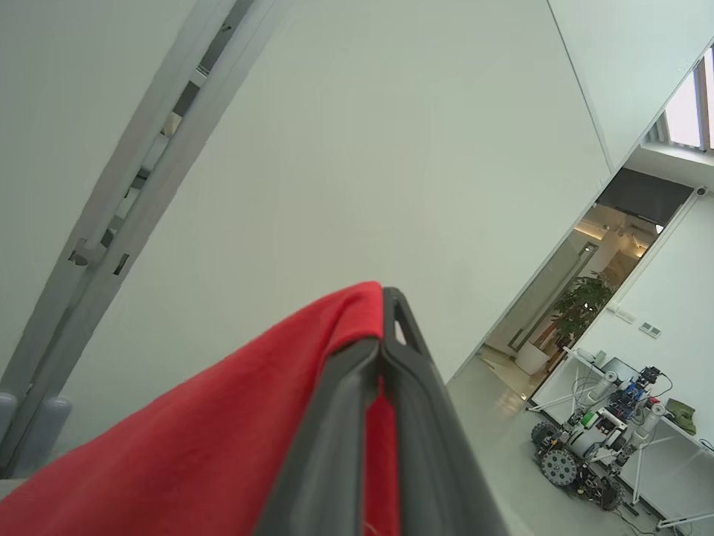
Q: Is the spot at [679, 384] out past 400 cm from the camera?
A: no
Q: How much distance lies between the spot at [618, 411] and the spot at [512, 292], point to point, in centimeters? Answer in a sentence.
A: distance from the spot at [618, 411] to the spot at [512, 292] is roughly 187.2 cm
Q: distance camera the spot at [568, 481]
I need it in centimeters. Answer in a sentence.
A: Along the camera's viewing axis, the spot at [568, 481] is 204.3 cm out.
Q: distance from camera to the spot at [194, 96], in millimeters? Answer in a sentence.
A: Along the camera's viewing axis, the spot at [194, 96] is 457 mm out.
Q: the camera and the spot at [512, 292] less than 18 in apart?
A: no
